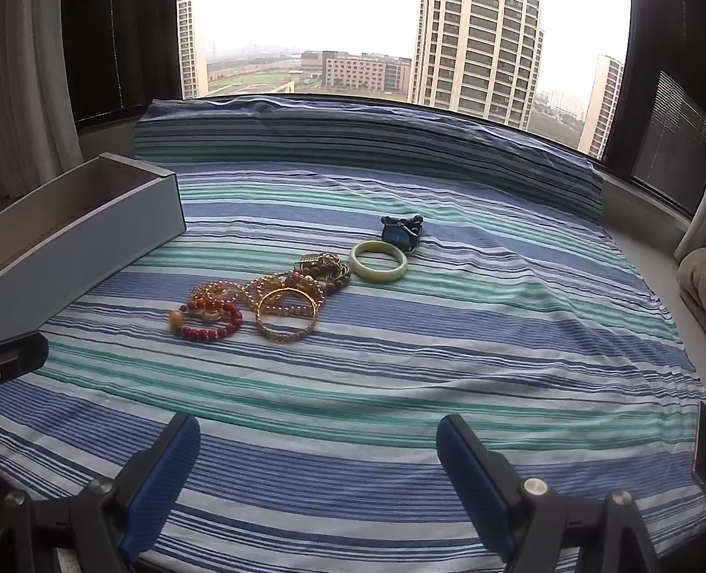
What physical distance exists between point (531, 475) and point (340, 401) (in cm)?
19.4

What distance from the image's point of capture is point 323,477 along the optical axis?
234 mm

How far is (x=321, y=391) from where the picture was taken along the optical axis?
0.970 ft

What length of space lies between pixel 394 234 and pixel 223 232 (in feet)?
0.827

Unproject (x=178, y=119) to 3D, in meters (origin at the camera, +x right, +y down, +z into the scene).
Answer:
(-0.406, -0.418, 0.674)

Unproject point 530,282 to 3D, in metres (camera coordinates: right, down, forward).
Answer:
(0.258, -0.012, 0.446)

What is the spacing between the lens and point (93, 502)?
51 mm

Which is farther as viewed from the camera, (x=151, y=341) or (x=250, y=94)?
(x=250, y=94)

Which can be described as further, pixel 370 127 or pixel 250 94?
pixel 250 94

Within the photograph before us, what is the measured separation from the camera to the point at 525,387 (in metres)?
0.317

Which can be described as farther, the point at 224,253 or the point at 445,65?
the point at 445,65

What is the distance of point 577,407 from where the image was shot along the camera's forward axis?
0.987 ft

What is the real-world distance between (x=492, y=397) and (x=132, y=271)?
18.65 inches

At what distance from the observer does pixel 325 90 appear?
800mm

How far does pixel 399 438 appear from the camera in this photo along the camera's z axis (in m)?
0.267

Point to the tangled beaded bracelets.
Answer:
[235, 314]

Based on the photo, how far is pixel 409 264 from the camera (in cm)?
45.6

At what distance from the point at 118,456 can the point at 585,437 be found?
18.00 inches
